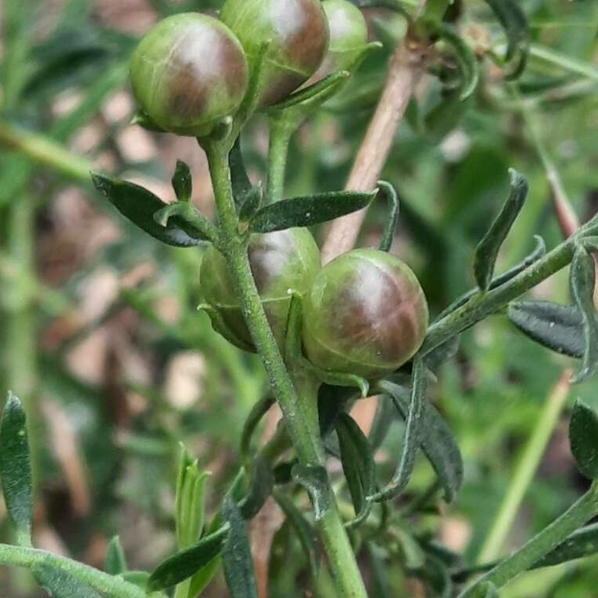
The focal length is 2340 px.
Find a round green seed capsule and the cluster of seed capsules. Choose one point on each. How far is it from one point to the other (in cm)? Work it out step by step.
Round green seed capsule: at (363, 315), depth ≈ 13.9 cm
Cluster of seed capsules: at (281, 262), depth ≈ 14.8 cm
Gap in the image plane ≈ 0.6 cm
Depth gap = 14.8 − 13.9 = 0.9 cm
Straight-line distance = √(gap in the image plane² + depth gap²) = √(0.6² + 0.9²) = 1.1 cm
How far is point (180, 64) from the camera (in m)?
0.135
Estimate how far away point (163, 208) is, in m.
0.141
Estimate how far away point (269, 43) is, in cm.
14.2
